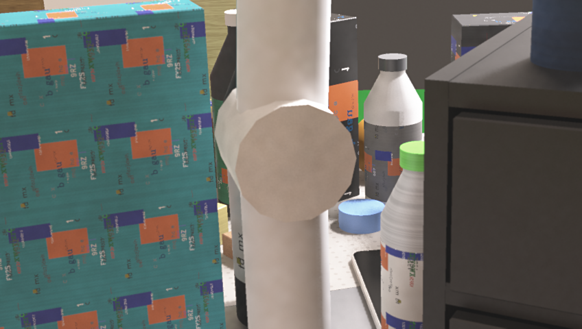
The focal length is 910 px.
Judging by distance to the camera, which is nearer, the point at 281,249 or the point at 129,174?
the point at 281,249

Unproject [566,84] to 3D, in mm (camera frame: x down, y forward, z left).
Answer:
(-41, 467, -142)

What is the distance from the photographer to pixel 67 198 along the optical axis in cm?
62.3

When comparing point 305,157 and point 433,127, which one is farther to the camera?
point 305,157

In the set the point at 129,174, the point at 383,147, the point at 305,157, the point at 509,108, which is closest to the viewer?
the point at 509,108

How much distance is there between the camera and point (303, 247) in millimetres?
568

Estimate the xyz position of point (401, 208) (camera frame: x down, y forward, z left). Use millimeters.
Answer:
(30, 634, -77)

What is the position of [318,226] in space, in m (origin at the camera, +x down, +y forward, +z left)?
(0.039, 0.572, -0.017)

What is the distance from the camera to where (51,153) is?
61.0 cm

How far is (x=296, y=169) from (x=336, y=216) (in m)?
0.443

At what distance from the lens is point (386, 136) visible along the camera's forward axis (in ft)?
3.095

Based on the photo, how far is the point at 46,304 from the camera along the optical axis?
64.1cm

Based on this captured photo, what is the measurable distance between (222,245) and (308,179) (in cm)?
36.0

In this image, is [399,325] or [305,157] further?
[399,325]

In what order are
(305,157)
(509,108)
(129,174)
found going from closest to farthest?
(509,108)
(305,157)
(129,174)

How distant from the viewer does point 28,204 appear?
616mm

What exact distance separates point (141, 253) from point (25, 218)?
8.5 centimetres

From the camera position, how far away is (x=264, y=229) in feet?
1.852

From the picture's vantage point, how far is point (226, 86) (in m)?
0.935

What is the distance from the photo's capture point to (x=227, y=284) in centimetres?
82.6

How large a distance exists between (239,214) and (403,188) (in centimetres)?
14.7

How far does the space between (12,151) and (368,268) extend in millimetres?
356

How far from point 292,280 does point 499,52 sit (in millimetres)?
190
